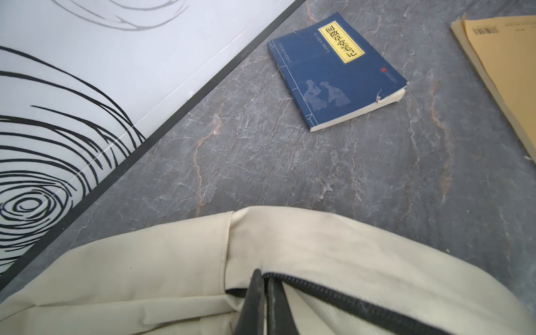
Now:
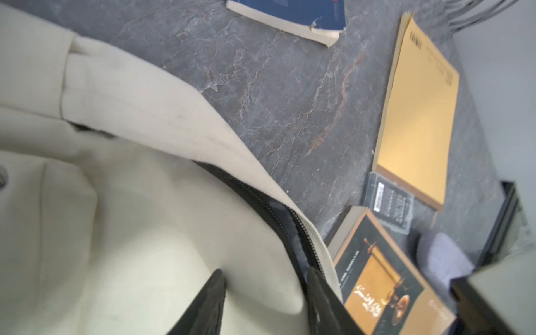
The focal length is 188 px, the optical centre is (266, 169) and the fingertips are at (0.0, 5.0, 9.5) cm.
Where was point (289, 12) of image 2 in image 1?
[354, 104]
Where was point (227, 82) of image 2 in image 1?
[335, 179]
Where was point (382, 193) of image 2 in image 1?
out of view
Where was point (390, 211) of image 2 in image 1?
out of view
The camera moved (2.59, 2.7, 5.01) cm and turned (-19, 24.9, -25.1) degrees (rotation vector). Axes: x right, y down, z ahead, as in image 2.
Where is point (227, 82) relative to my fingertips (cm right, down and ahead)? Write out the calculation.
Match in image 1: (335, 179)
Lens distortion: small, but non-square pixels can throw off triangulation
Estimated depth ≈ 17.6 cm
Right of the camera ≈ -3.7 cm
Down from the camera ≈ -7.7 cm
Offset = (right, down, depth) - fingertips = (-3.7, -7.7, 17.6) - (0.0, 5.0, 9.5) = (-3.7, -12.7, 8.1) cm
Between the fingers? no
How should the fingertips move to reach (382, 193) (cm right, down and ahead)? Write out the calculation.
Match in image 1: out of view, so can't triangulate
Estimated depth ≈ 24.5 cm
Right of the camera ≈ 15.3 cm
Down from the camera ≈ 2.9 cm
Offset = (right, down, depth) - fingertips = (15.3, 2.9, 24.5) - (0.0, 5.0, 9.5) = (15.3, -2.1, 15.0) cm
Between the fingers? no
